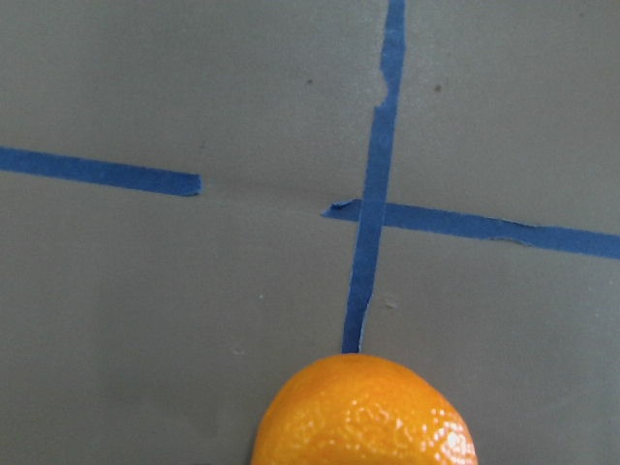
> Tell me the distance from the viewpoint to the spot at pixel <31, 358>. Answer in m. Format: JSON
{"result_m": 0.181}
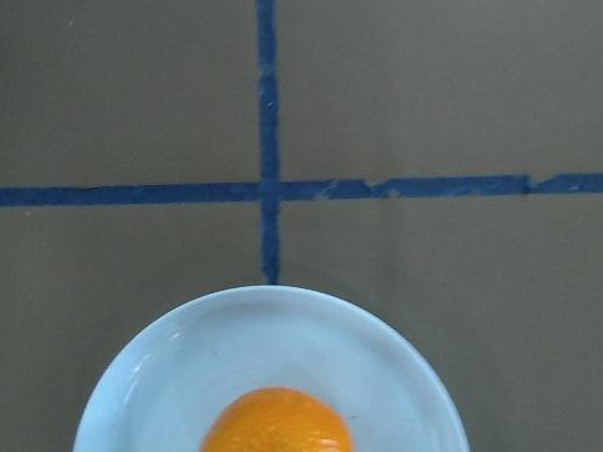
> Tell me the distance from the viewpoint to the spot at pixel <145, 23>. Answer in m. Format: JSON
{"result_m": 0.295}
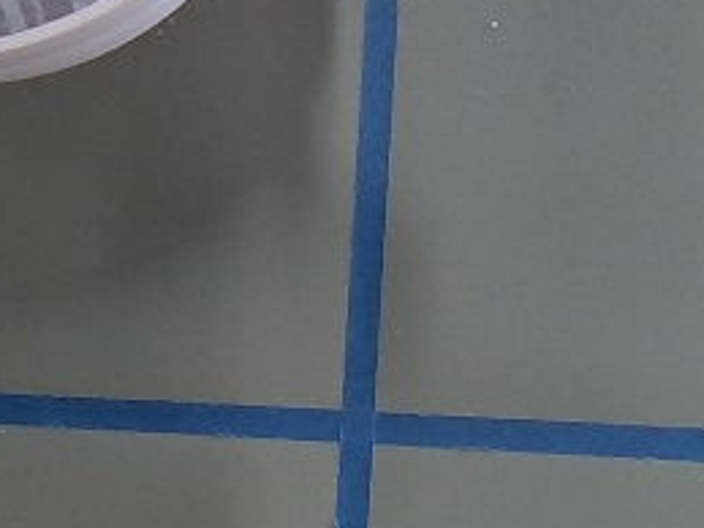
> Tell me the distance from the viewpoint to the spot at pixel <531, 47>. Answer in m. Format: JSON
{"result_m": 0.403}
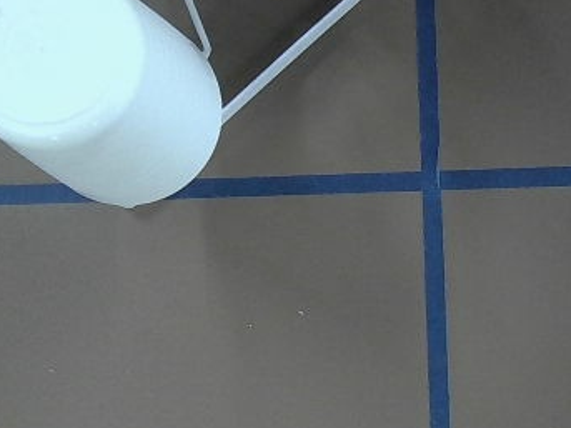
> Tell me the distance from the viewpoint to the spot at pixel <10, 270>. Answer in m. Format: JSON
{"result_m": 0.398}
